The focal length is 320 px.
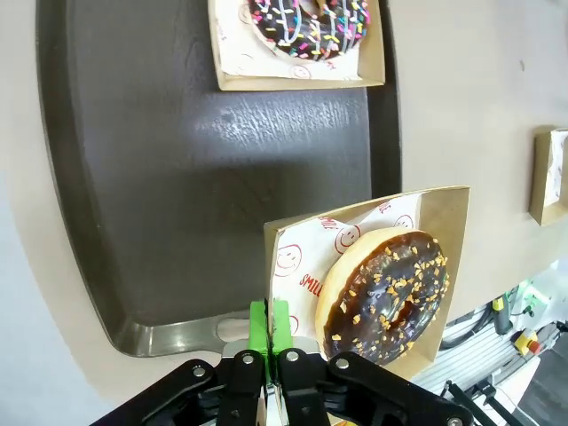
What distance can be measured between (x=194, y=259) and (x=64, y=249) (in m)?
0.121

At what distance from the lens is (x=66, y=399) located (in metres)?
0.282

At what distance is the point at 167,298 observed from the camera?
11.09 inches

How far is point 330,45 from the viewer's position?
20.6 centimetres

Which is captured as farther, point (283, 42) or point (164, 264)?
point (164, 264)

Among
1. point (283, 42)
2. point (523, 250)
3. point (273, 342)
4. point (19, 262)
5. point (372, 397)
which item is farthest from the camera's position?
point (523, 250)

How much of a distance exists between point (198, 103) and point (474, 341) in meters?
0.849

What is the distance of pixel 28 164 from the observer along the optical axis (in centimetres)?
21.1

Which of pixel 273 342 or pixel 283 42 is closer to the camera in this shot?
pixel 273 342

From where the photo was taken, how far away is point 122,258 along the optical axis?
0.852 ft

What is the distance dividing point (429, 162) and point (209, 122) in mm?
230

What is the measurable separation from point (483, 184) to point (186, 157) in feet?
1.145

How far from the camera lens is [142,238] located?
25.9 centimetres

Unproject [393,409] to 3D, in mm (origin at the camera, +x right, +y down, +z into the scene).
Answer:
(33, 54, 76)

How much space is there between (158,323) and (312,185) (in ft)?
0.647

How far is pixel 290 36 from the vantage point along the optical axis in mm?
198

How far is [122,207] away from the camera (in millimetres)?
247

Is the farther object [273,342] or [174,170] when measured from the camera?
[174,170]

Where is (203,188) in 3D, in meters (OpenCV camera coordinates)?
(-0.062, -0.025, 0.260)

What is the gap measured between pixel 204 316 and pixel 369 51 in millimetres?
283

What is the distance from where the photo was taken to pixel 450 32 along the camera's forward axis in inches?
10.98

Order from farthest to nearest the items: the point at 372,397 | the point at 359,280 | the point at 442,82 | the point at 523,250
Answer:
the point at 523,250 > the point at 442,82 > the point at 359,280 > the point at 372,397

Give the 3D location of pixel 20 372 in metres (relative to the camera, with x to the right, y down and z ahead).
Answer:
(-0.300, 0.178, 0.256)
